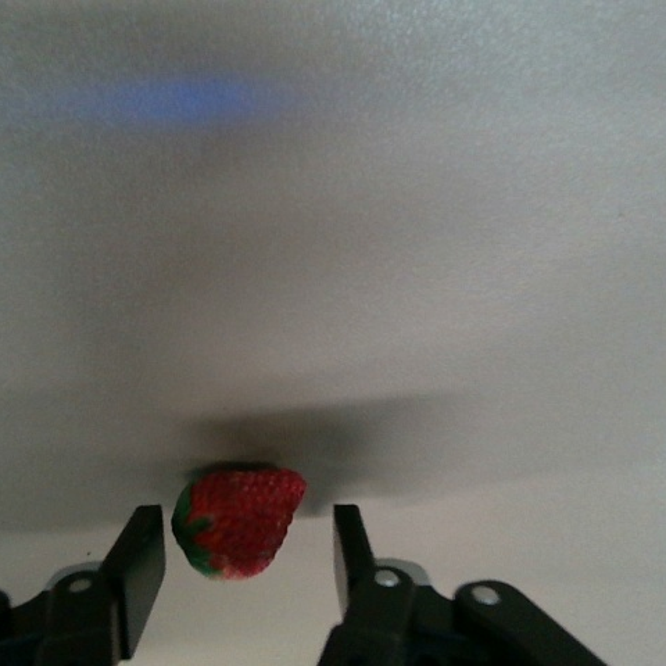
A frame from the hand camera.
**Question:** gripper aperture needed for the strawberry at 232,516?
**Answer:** Roughly 3.4 cm

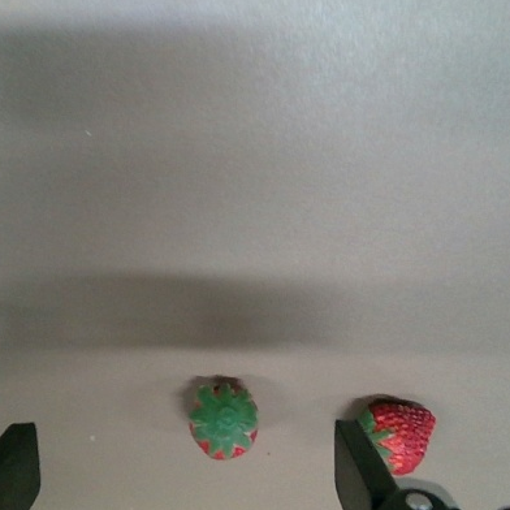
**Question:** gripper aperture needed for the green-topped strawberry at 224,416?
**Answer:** Roughly 2.9 cm

